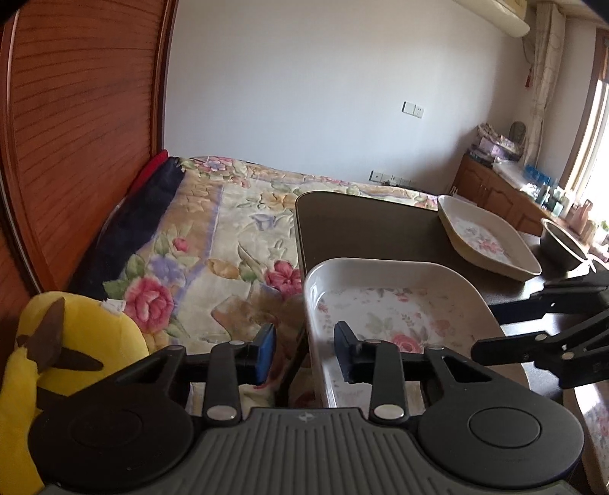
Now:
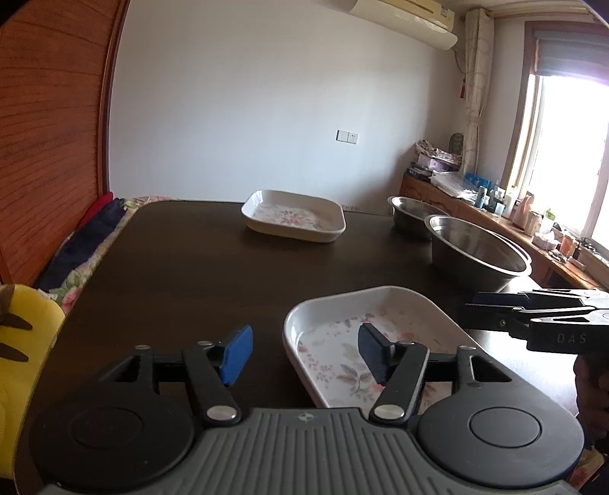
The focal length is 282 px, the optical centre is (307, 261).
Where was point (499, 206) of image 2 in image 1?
[557, 206]
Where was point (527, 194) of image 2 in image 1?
[587, 202]
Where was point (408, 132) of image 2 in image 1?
[472, 113]
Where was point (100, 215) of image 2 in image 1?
[156, 179]
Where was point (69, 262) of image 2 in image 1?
[124, 240]
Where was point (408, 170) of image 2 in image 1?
[469, 152]
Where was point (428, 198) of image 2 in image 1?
[489, 185]
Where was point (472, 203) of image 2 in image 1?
[533, 198]
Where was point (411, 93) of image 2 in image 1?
[479, 74]
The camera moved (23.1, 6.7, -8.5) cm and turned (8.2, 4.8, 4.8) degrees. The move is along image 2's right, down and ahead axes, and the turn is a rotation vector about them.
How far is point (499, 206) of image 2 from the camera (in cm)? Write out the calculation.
In image 1: (557, 206)
Lens distortion: too large to triangulate
Depth ≈ 155.3 cm
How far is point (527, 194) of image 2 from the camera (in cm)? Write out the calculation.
In image 1: (587, 202)
Lens distortion: too large to triangulate
Depth ≈ 129.9 cm
